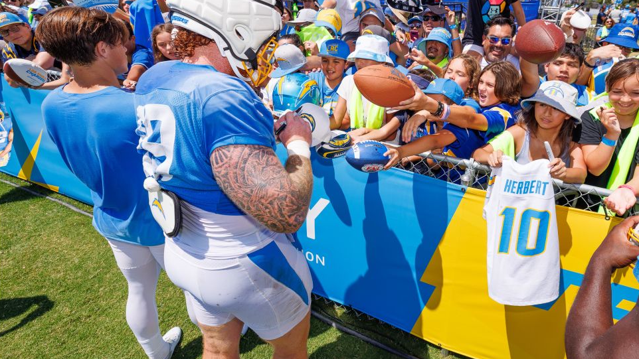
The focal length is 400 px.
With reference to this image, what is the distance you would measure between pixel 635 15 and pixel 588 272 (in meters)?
25.3

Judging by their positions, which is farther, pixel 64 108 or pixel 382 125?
pixel 382 125

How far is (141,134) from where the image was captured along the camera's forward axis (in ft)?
6.14

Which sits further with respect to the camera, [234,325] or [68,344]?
[68,344]

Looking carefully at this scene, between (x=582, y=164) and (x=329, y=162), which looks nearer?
(x=582, y=164)

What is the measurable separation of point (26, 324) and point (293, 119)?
333cm

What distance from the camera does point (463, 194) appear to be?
269 centimetres

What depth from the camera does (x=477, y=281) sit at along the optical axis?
284 centimetres

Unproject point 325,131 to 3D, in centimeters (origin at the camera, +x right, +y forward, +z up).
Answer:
(3, 213, 26)

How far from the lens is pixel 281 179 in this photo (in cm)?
156

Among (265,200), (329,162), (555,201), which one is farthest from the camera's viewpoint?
(329,162)

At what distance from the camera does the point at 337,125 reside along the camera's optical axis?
370 centimetres

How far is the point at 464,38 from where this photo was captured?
4.95m

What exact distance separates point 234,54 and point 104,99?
103 cm

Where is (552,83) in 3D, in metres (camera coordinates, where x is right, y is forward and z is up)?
(1.54, 2.50, 0.63)

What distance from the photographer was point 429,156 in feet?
9.34

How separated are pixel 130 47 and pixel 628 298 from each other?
587cm

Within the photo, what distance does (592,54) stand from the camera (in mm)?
4984

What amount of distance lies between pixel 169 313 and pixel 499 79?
3454mm

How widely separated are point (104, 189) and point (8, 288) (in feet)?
8.40

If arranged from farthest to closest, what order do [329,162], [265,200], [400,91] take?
[329,162] > [400,91] > [265,200]

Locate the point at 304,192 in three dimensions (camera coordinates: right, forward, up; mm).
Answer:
(-58, 1663, -50)

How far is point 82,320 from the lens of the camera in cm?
373
